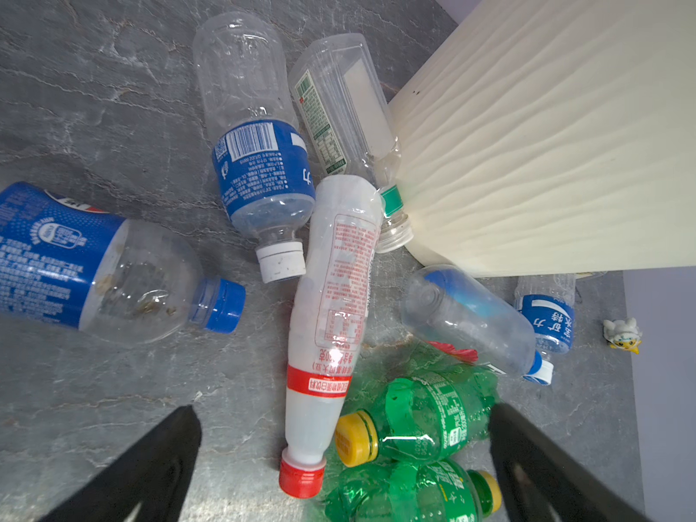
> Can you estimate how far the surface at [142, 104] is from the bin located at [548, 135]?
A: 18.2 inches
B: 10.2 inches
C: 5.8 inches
B
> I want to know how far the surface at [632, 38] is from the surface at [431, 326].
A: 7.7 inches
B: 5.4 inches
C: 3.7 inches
A
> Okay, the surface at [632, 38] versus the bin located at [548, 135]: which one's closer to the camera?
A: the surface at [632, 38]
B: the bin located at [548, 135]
A
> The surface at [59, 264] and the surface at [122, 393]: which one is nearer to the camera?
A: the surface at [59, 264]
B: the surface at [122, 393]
A
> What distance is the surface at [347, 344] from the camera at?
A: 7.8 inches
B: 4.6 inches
A
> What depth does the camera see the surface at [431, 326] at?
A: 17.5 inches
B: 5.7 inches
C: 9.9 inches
C
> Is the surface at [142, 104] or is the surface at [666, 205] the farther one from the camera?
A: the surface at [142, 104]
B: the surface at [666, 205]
A
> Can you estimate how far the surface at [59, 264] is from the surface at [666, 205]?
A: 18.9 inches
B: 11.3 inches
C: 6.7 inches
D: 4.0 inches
B
